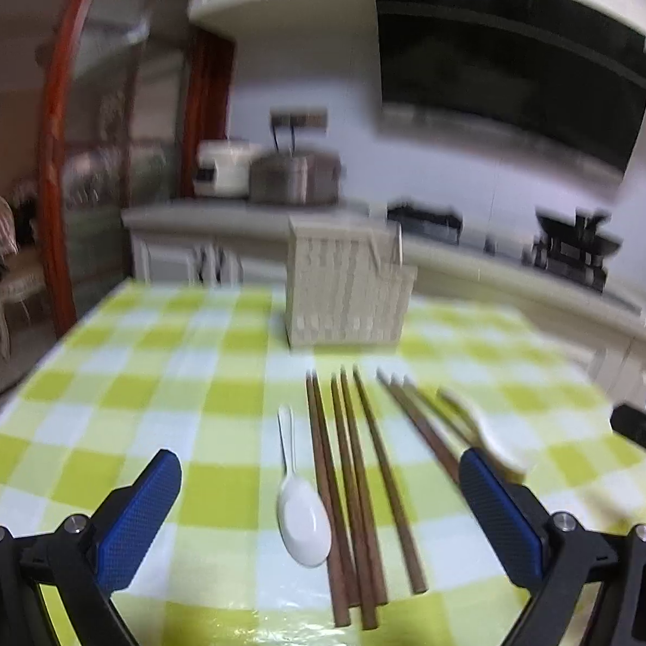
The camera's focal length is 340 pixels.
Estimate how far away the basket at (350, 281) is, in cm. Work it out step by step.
Actual size ≈ 14.6 cm
Edges: (287, 282), (411, 291)
Apparent size = √((411 - 287)² + (291 - 282)²) = 124 px
Depth = focal length × actual size / apparent size = 340 × 14.6 / 124 = 40.0 cm
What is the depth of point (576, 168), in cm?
78.0
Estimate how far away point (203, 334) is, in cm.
42.4
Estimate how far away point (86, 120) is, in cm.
71.4
